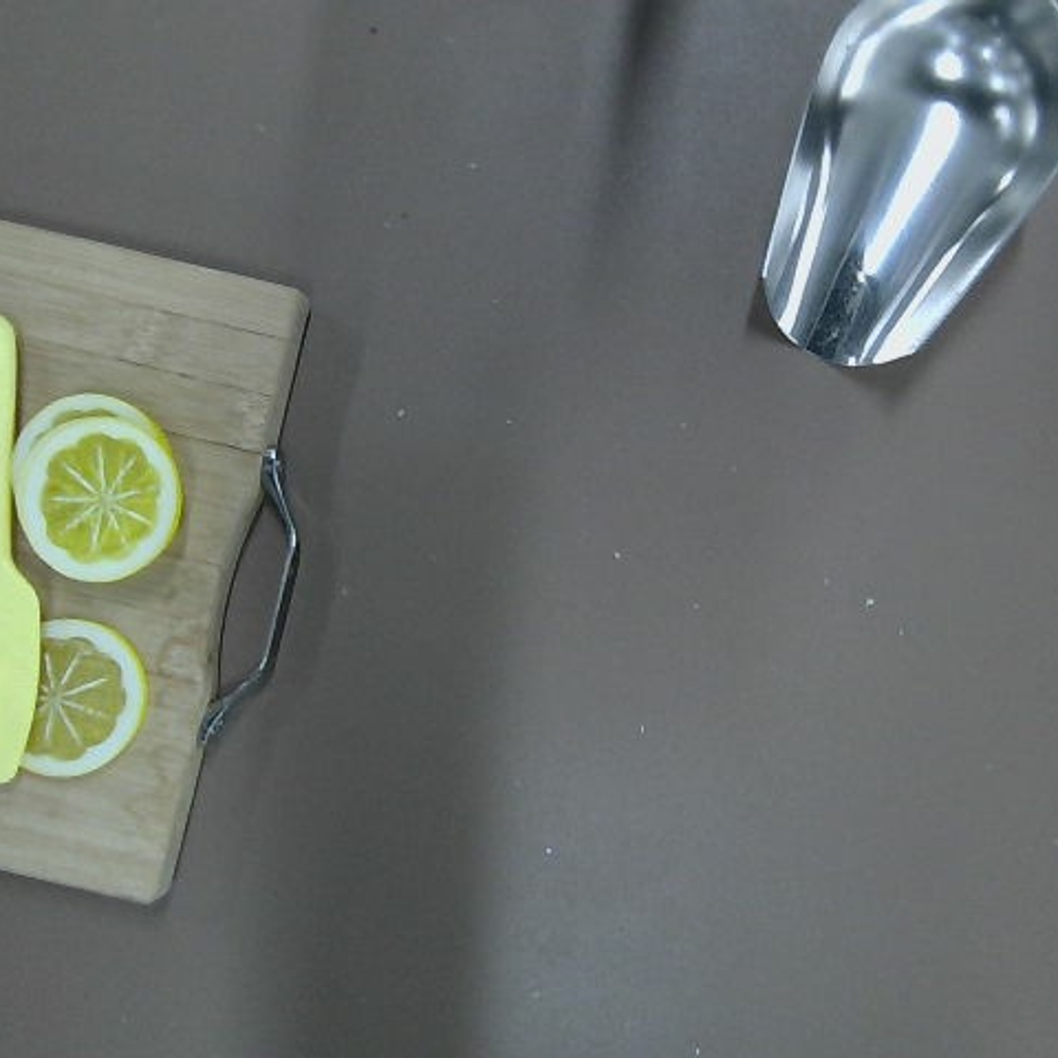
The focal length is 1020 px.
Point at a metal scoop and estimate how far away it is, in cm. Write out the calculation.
Pixel: (918, 179)
Endpoints: (796, 133), (1028, 211)
Size in the image = sqrt((1028 - 796)**2 + (211 - 133)**2) = 245 px
Real size ~ 9.2 cm
Depth = focal length * real size / size in the image = 1020 * 9.2 / 245 = 38.3 cm
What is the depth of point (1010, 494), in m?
0.41
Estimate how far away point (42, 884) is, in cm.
39.5
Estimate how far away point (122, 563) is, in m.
0.37
